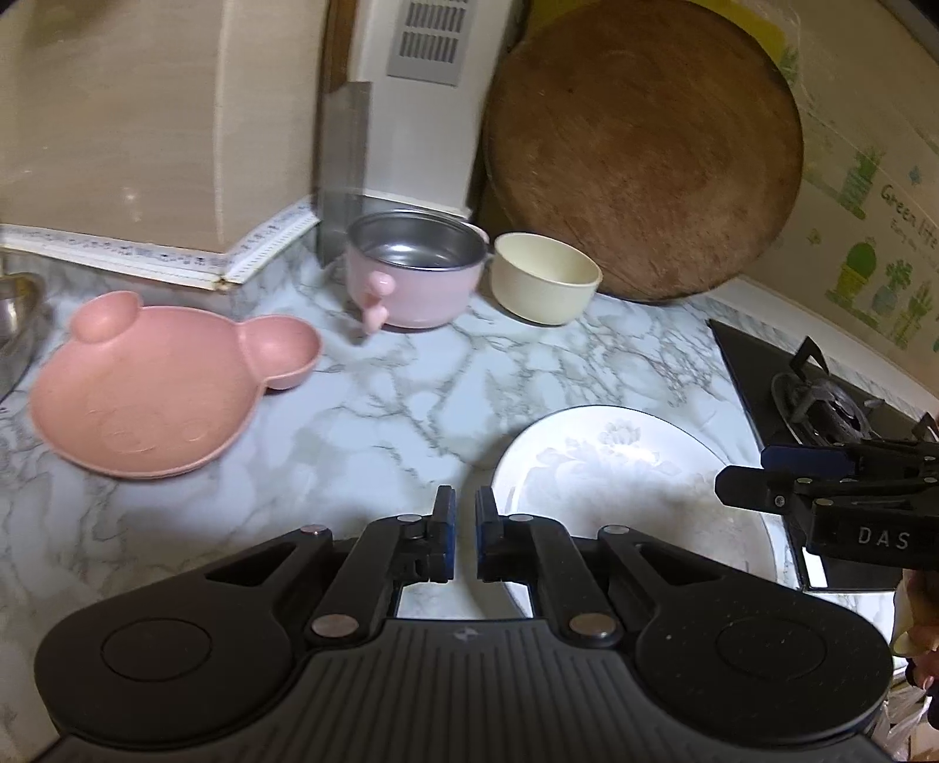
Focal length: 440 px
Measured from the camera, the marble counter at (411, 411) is 31.3 cm away.
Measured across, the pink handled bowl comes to 11.4 cm.
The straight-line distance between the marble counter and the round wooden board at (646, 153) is 36.3 cm.
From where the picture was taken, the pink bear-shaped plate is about 26.6 cm away.
